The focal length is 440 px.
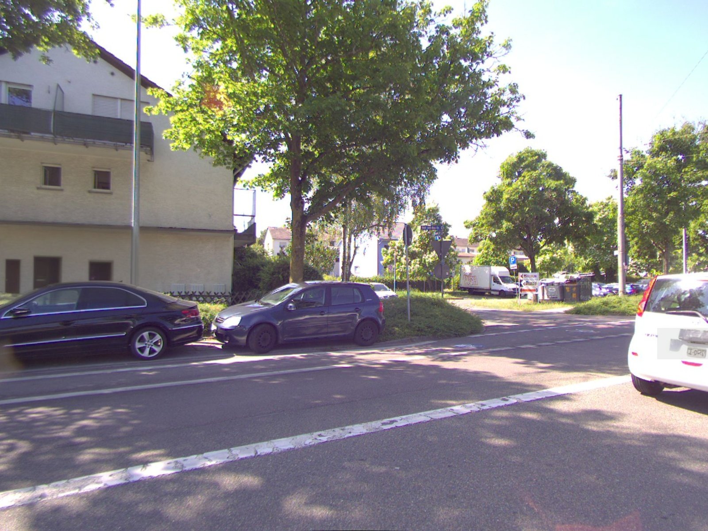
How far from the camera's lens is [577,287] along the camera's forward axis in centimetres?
3082

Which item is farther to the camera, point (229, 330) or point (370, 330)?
point (370, 330)

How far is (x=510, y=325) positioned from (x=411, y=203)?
1091cm

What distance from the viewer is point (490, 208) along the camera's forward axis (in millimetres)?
28825

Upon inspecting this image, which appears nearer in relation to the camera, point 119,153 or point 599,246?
point 119,153

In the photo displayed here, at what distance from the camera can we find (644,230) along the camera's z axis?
22.7m

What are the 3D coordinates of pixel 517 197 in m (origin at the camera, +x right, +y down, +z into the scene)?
(10.49, -4.16, 27.79)

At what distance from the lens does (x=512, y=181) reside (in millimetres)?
26058

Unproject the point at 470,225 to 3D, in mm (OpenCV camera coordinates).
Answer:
(7513, -2504, 28077)

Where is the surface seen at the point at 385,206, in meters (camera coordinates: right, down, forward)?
(1.50, -2.66, 20.50)

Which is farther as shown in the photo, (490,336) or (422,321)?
(422,321)

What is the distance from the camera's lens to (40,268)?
53.2 feet

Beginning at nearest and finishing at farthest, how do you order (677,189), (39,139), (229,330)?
(229,330)
(39,139)
(677,189)

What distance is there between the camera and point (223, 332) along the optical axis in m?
9.19

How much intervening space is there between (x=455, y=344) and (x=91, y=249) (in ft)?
46.2

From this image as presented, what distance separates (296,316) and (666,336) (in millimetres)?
6788

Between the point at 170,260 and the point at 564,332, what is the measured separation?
14477 mm

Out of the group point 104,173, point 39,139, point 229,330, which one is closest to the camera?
point 229,330

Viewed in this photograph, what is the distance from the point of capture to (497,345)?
378 inches

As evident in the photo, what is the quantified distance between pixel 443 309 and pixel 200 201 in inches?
428

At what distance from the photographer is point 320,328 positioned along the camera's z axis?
32.7ft

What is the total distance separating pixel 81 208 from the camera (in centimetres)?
1647

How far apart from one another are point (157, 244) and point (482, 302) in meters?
18.3
